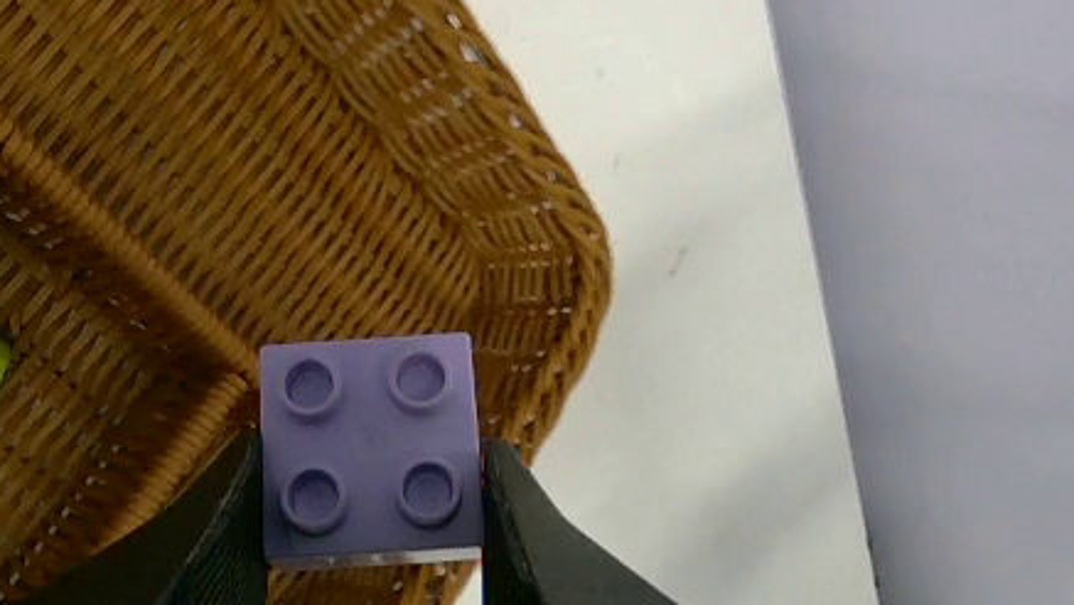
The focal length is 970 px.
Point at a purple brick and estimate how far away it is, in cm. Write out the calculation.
Position in the image: (364, 421)
Endpoints: (362, 339), (376, 563)
Size in pixels = √((376 − 362)² + (563 − 339)²) = 224 px
Real size ≈ 3.0 cm
Distance = focal length × real size ÷ size in pixels = 970 × 3.0 ÷ 224 = 13.0 cm
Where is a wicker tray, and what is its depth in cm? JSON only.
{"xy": [60, 35], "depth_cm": 27.4}
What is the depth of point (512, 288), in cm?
36.4
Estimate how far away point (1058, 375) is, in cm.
51.9
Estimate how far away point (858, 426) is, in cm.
62.5
